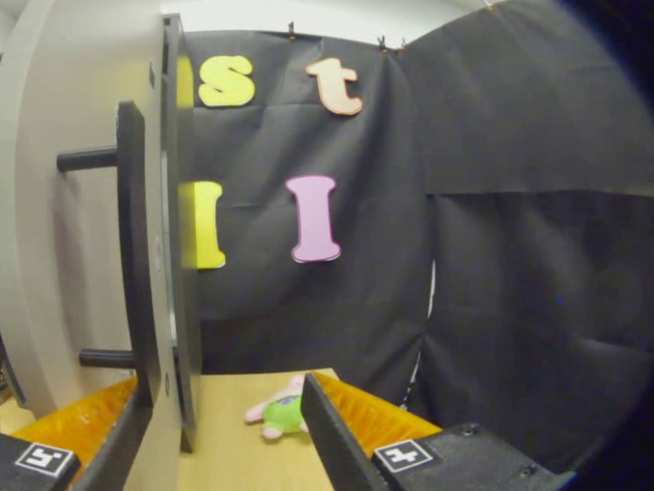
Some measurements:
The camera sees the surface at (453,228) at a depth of 86.4 cm.
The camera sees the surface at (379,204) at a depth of 87.6 cm.
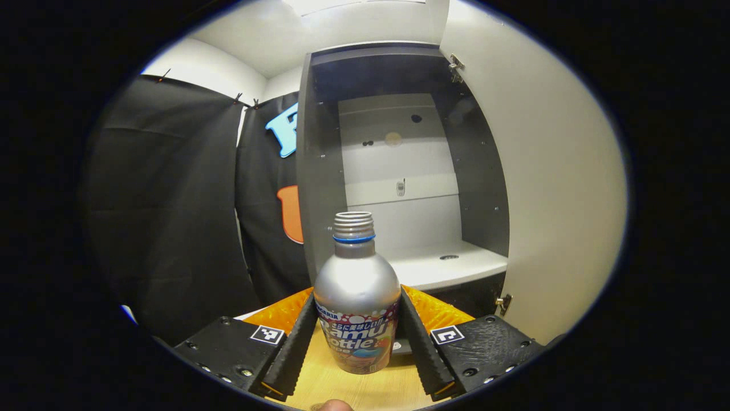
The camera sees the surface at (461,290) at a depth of 45.8 cm.
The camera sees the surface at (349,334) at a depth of 8.5 cm.
